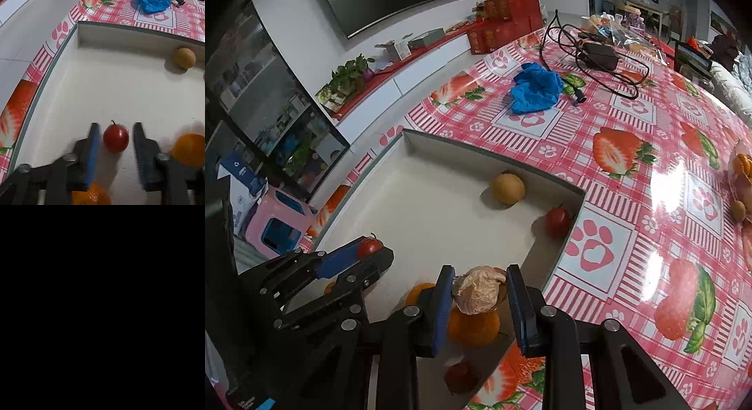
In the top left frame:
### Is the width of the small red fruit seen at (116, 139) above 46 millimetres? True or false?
false

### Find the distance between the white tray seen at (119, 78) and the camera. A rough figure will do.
179 millimetres

